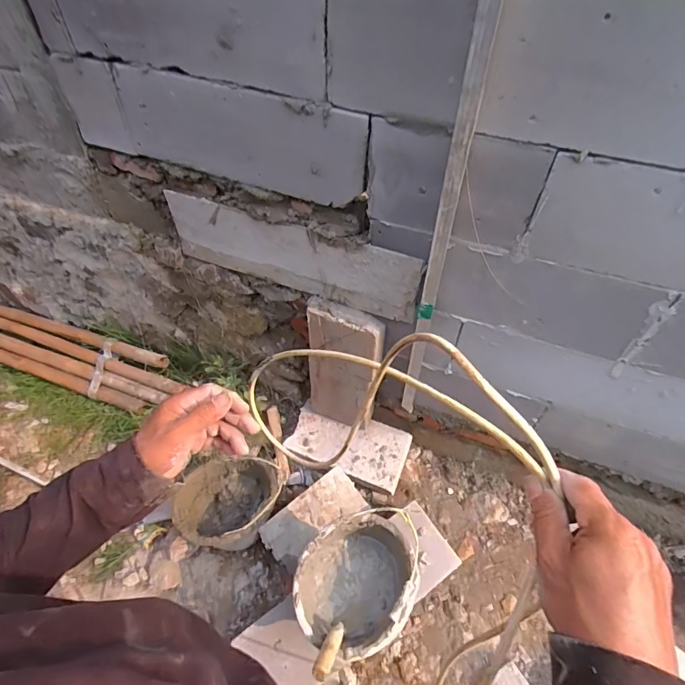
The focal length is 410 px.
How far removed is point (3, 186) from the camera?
1.376 meters

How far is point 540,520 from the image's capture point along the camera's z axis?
0.277 meters

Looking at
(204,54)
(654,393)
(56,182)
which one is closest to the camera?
(204,54)

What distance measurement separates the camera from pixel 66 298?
1645 mm

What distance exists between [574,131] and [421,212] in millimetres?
280

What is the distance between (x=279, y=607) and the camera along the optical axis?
104.0 centimetres

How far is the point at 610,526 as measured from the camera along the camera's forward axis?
24.0 centimetres

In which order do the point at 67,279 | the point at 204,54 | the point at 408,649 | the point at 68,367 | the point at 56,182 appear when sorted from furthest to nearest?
the point at 68,367 → the point at 67,279 → the point at 56,182 → the point at 408,649 → the point at 204,54

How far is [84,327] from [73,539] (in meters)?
1.624

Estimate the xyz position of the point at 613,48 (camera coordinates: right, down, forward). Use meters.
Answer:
(0.369, -0.399, 0.556)

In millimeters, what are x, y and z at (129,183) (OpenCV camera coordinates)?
(-584, -435, 1121)

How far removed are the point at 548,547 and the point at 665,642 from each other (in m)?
0.066

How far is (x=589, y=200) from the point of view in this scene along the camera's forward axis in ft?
2.265

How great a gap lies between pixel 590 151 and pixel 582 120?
0.049 m

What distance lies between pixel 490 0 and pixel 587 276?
48.8 centimetres

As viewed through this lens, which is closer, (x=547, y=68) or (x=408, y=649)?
(x=547, y=68)

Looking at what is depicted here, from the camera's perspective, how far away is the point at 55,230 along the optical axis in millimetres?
1335

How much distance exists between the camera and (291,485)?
1.341 metres

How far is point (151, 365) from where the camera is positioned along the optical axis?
5.143 ft

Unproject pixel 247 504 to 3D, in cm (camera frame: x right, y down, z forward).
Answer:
(-28.8, 49.4, 124.7)

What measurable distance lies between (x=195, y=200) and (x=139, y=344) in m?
0.820

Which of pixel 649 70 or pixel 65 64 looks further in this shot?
pixel 65 64

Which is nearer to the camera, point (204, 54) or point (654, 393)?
point (204, 54)
